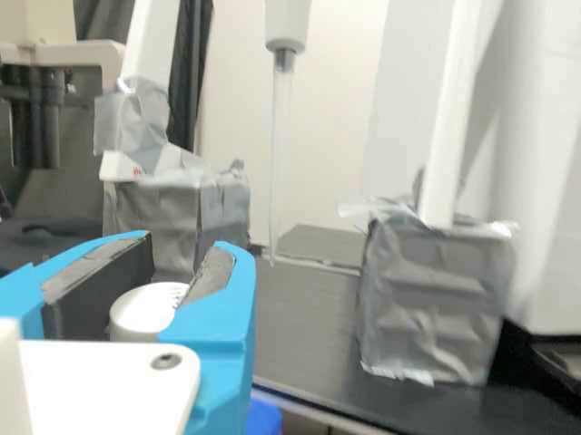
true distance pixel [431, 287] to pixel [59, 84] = 17.1 inches
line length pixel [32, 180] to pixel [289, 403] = 44.4 inches
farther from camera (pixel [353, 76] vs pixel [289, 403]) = pixel [353, 76]
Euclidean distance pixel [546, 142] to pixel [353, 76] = 37.3 inches
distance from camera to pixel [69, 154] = 44.7 inches
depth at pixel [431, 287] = 11.1 inches
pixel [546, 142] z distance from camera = 11.2 inches
